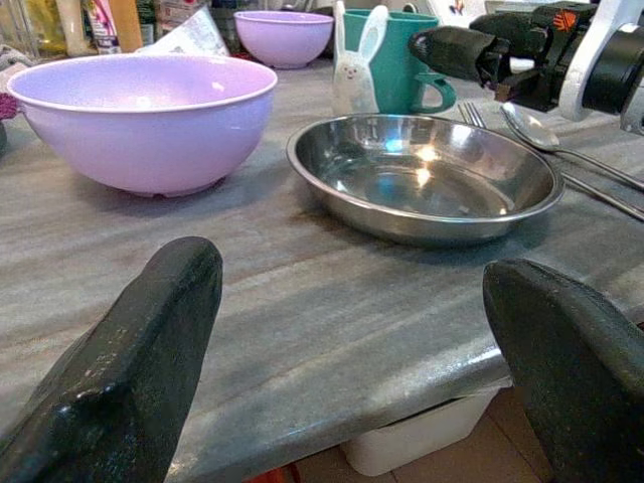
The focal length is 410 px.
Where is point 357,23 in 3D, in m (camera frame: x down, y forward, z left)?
(-0.161, 0.303, -0.022)

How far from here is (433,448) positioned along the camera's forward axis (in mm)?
865

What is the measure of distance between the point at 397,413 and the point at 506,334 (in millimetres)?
78

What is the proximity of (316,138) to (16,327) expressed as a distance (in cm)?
19.5

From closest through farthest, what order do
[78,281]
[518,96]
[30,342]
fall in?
[30,342]
[78,281]
[518,96]

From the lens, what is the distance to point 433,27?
11.06 inches

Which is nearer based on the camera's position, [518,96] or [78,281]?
[78,281]

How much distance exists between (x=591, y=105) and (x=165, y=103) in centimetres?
27.4

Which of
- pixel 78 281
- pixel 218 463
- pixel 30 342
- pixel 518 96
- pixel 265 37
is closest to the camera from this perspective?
pixel 218 463

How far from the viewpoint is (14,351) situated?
15.5 cm

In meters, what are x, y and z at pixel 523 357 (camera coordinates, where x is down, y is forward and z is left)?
(0.024, 0.084, -0.040)

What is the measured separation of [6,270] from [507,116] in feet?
1.27

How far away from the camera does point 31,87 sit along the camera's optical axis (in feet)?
0.74

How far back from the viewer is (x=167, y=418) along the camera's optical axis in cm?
7.0

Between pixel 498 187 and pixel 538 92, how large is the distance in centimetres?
6.1

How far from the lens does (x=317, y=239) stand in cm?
22.5

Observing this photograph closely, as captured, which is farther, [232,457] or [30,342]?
[30,342]

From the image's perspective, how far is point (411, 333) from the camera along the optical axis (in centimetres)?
17.3

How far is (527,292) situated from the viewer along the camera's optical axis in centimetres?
8.3

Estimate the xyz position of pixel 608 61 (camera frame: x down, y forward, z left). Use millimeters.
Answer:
(-92, 211, -144)

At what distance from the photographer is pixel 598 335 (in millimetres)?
65

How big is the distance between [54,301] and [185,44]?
0.46m

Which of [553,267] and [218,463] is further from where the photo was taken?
[553,267]
